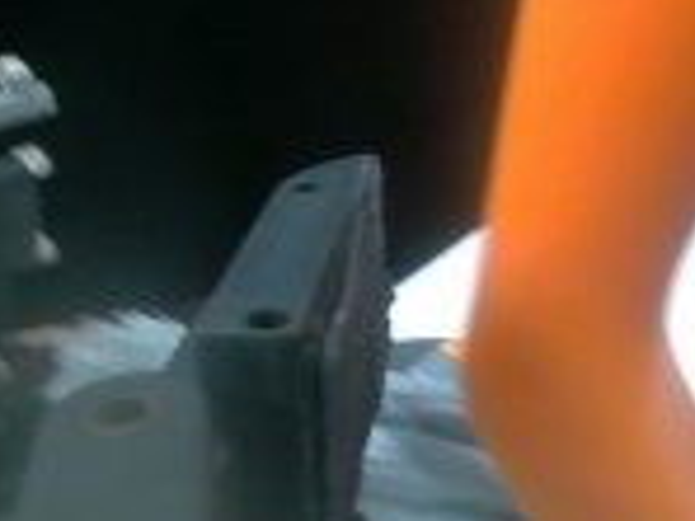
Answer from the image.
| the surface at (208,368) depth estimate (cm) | 7.8 |
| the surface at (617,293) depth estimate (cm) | 8.6 |
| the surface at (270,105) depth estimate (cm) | 120.8 |
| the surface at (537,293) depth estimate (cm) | 8.8 |
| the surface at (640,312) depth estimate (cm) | 8.7 |
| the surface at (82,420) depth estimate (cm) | 7.1 |
